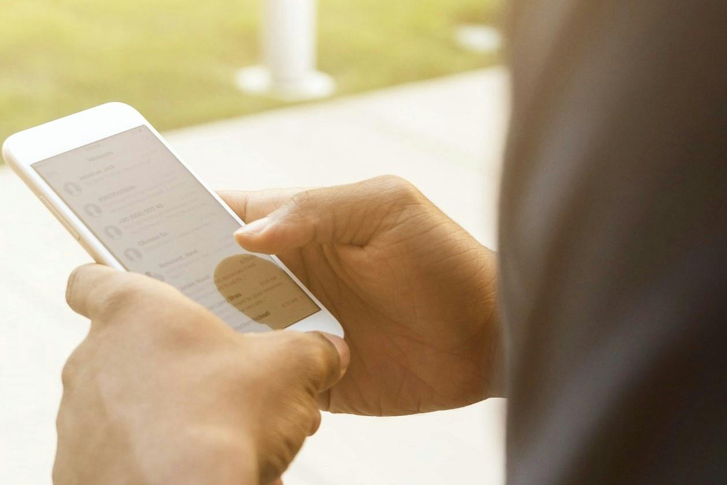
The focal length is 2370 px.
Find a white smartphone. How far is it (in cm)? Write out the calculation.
Position in the image: (156, 218)
Edges: (24, 130), (340, 335)
Apparent size = sqrt((340 - 24)^2 + (335 - 130)^2) = 377 px
Actual size: about 13.0 cm
Distance from the camera = focal length * actual size / apparent size = 2370 * 13.0 / 377 = 81.7 cm
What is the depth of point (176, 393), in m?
0.628
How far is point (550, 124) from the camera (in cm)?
47.5
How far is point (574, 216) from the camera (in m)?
0.470
